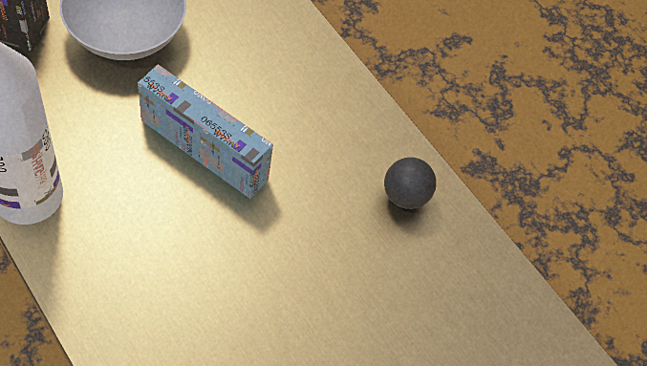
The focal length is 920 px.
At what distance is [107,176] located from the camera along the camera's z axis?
1180mm

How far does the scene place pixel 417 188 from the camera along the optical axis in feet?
3.802

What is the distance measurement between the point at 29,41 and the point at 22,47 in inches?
0.80

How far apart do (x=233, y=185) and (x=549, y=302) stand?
42.6 cm

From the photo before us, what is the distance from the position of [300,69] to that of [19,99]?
468 millimetres

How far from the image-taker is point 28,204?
1.093m

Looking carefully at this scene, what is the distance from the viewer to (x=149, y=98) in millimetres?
1170

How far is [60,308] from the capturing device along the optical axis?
108.0cm

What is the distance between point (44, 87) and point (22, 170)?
0.792 feet

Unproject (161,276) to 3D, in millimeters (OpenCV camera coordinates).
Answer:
(-197, 114, 1117)

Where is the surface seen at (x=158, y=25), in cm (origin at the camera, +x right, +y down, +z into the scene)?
(-23.5, -22.4, 131.1)

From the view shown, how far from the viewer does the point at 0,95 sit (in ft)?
3.039

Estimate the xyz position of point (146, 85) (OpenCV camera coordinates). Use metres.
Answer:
(-0.222, -0.123, 1.157)

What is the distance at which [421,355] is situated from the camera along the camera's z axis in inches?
43.51

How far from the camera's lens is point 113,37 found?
129.3cm

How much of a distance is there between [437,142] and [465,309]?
3.382 ft

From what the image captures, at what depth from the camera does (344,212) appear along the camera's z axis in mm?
1195
